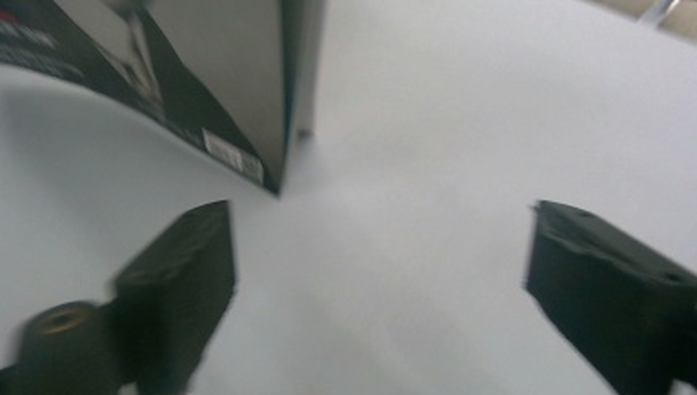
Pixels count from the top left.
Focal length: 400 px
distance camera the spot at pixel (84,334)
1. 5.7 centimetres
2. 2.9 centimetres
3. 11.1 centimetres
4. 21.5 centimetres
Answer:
1.
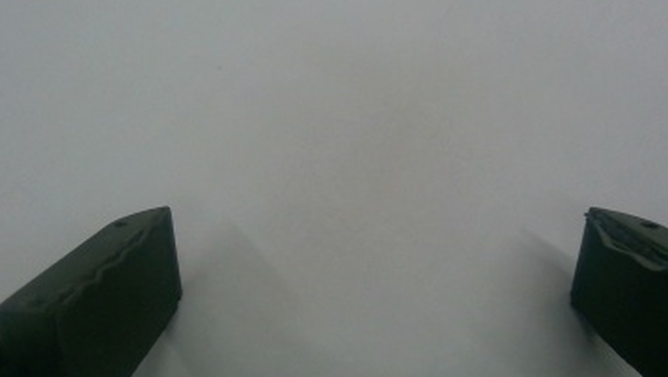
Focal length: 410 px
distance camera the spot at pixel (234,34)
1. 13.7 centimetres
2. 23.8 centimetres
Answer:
1.
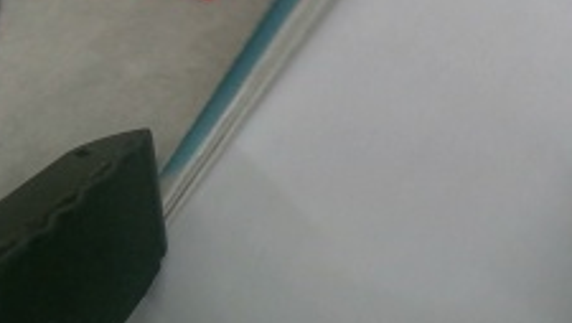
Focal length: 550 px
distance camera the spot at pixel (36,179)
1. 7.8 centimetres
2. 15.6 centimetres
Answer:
1.
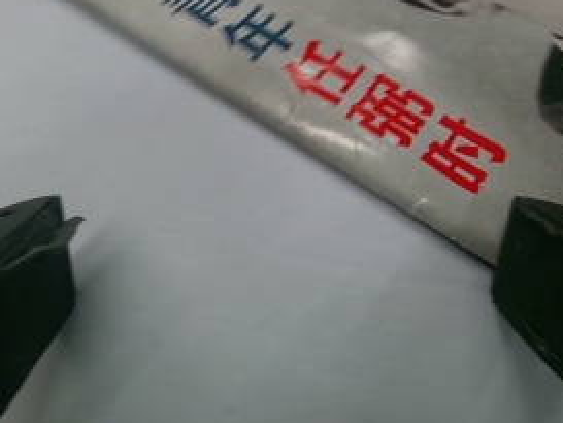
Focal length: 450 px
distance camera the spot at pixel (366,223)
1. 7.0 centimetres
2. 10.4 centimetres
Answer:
2.
